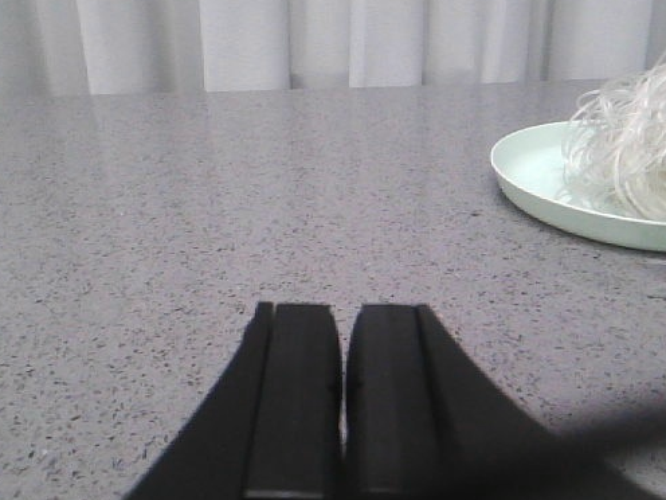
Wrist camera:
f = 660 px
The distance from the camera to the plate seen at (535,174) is 0.433 m.
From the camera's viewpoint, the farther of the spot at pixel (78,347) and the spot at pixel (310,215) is the spot at pixel (310,215).
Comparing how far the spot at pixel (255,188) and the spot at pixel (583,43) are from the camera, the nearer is the spot at pixel (255,188).
